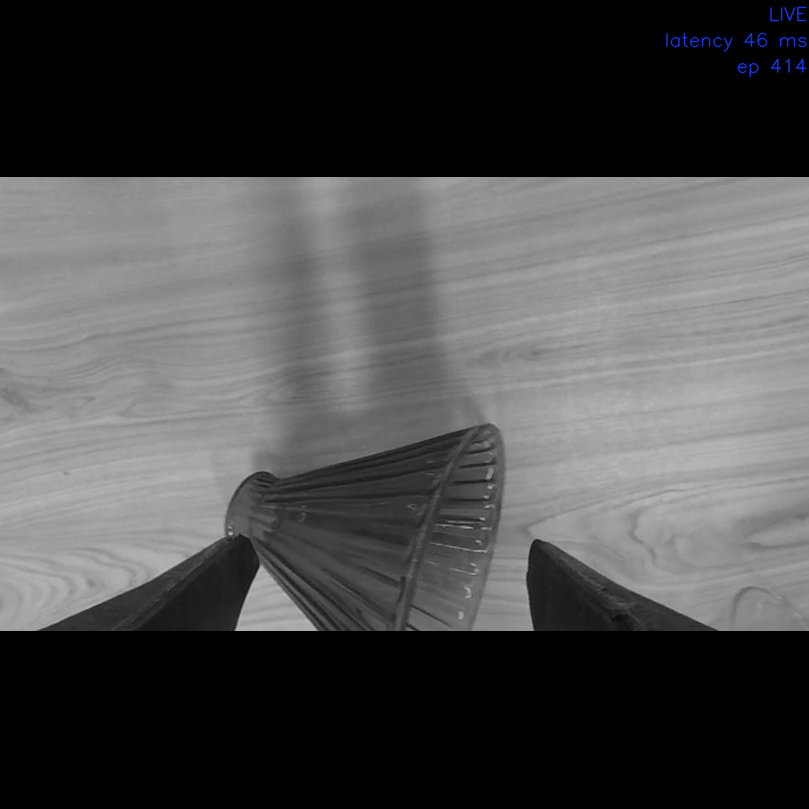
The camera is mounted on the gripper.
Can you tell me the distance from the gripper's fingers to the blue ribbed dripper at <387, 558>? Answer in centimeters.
~1.7 cm.
